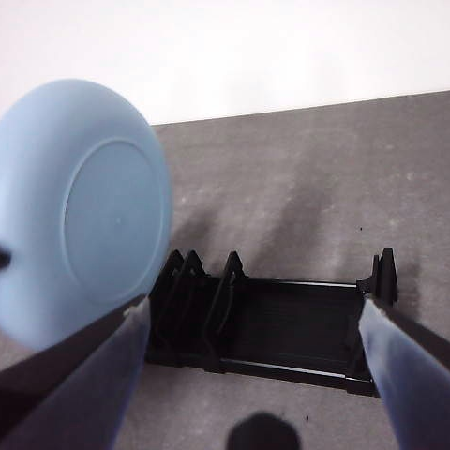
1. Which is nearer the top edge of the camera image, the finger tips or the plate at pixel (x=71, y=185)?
The plate at pixel (x=71, y=185) is nearer the top of the camera image than the finger tips.
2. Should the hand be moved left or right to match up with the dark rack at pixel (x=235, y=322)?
Confirmed: left.
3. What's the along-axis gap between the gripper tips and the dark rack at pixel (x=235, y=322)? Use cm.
Still 30.4 cm.
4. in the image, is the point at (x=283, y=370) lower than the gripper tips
Yes.
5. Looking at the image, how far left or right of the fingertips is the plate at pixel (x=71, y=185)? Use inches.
Looks like 5.2 in to the left.
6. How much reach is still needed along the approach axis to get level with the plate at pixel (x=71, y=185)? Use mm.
181 mm ahead.
